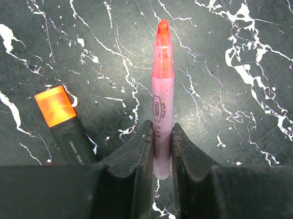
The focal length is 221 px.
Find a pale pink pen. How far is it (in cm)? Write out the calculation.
Location: (162, 92)
Edge pixels: (152, 99), (173, 99)
Apparent size = 173 - 152 = 21 px
Real size: about 1.1 cm
Depth = focal length * real size / apparent size = 221 * 1.1 / 21 = 11.6 cm
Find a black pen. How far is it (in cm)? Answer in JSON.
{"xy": [63, 122], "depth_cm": 20.5}
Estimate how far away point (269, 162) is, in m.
0.26
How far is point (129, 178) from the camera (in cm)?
5.0
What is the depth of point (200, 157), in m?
0.09
